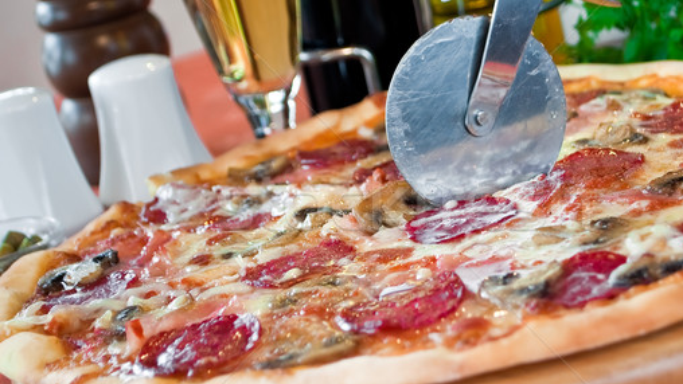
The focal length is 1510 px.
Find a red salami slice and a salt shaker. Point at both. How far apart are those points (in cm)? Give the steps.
Red salami slice: pixel (406, 306), depth ≈ 51.0 cm
Salt shaker: pixel (140, 125), depth ≈ 75.8 cm
Gap across the image ≈ 15.2 cm
Depth gap = 75.8 - 51.0 = 24.8 cm
Distance = sqrt(gap across the image^2 + depth gap^2) = sqrt(15.2^2 + 24.8^2) = 29.1 cm
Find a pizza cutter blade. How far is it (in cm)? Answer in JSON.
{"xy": [447, 106], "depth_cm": 58.4}
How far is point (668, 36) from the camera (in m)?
0.734
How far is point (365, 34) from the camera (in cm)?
83.8
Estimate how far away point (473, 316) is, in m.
0.499
